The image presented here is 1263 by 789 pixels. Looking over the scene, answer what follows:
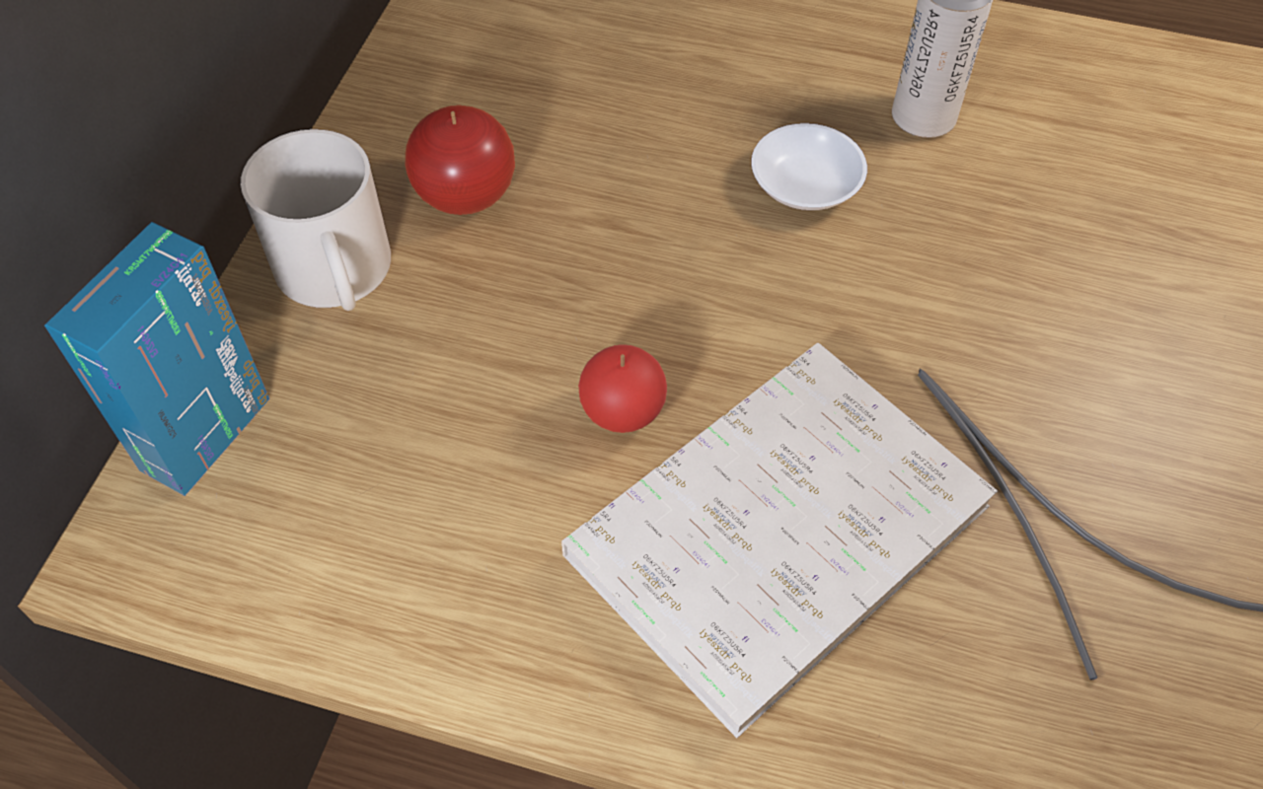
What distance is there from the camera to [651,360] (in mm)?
819

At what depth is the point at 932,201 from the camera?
96.3cm

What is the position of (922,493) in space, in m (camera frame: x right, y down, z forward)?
(0.187, 0.064, 0.793)

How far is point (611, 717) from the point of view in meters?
0.732

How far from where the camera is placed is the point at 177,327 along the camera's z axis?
2.404ft

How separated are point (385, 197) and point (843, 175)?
36.0 centimetres

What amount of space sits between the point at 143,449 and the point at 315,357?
0.143 metres

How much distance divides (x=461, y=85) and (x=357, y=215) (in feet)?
0.771

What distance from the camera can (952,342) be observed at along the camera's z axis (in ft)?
2.908

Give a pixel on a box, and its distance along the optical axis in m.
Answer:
(162, 356), 0.732 m

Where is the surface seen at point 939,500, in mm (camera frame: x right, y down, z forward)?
(198, 68, 790)

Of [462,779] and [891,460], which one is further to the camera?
[462,779]

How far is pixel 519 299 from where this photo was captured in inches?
35.74

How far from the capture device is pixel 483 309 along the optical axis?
35.53 inches

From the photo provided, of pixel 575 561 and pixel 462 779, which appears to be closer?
pixel 575 561

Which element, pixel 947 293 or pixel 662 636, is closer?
pixel 662 636

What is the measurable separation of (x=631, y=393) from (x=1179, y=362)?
15.66 inches

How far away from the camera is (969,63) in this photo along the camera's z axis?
941mm
